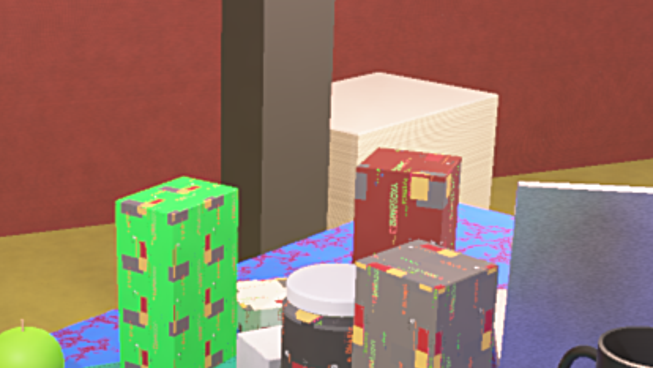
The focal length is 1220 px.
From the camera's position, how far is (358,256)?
1014mm

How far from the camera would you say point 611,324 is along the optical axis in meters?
1.07

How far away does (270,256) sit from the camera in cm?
141.2

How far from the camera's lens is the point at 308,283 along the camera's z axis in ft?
3.06

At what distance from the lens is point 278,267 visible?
1378 mm

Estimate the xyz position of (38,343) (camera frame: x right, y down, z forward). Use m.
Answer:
(-0.242, 0.134, 1.026)

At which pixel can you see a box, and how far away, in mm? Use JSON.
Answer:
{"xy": [177, 280], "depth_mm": 1045}

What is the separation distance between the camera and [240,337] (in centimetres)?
103.9

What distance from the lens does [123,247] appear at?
1.06 meters

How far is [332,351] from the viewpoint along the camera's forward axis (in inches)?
35.88
